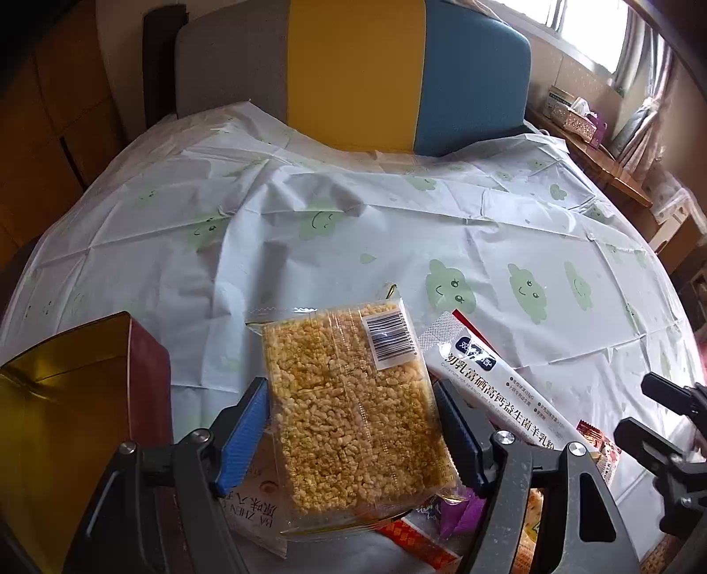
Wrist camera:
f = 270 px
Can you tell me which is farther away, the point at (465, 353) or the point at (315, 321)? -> point at (465, 353)
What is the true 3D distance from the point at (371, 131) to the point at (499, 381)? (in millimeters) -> 769
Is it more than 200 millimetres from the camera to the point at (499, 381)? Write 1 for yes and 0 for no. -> 0
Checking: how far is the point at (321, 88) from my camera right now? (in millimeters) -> 567
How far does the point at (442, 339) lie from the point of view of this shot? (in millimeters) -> 173
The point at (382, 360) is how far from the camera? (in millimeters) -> 118
